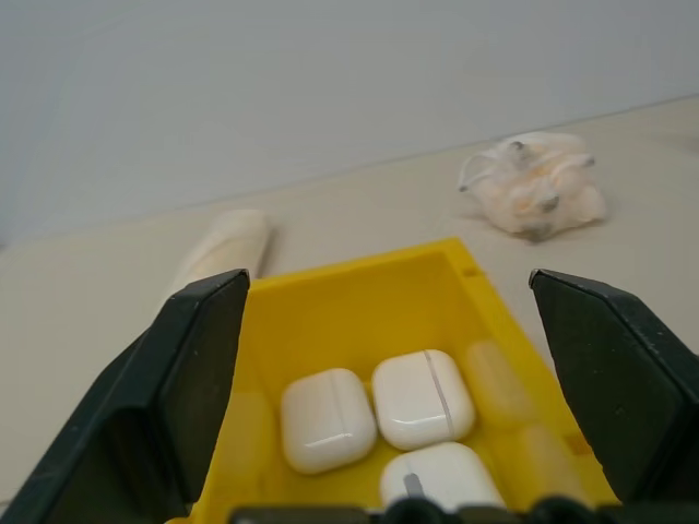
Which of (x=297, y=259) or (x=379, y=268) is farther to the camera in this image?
(x=297, y=259)

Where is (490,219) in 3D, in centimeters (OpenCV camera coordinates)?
(11.1, -3.4, 33.9)

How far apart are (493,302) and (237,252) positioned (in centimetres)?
22.5

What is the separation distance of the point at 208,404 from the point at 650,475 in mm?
70

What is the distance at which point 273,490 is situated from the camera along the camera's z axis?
173 mm

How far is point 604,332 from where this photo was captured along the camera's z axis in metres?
0.075

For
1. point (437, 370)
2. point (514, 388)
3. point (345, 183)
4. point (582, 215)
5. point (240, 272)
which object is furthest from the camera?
point (345, 183)

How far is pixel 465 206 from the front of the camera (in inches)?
15.08

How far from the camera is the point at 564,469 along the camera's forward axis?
0.108 m

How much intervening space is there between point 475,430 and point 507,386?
5.3 centimetres

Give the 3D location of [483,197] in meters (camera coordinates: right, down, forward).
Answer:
(0.102, -0.051, 0.331)

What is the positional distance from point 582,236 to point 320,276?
0.212 meters

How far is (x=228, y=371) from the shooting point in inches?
3.38

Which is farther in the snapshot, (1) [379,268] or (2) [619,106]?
(2) [619,106]

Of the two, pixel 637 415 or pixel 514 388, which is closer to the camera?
pixel 637 415

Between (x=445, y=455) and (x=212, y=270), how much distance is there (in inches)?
8.36

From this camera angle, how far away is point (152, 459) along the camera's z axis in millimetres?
62

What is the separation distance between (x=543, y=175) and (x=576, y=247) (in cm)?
5.6

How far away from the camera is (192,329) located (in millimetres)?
68

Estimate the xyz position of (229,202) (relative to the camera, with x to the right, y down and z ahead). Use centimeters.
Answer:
(-13.9, -7.1, 50.2)

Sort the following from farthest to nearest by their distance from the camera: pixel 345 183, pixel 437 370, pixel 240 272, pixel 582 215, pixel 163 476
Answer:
1. pixel 345 183
2. pixel 582 215
3. pixel 437 370
4. pixel 240 272
5. pixel 163 476

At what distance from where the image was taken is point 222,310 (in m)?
0.082

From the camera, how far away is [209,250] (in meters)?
0.339
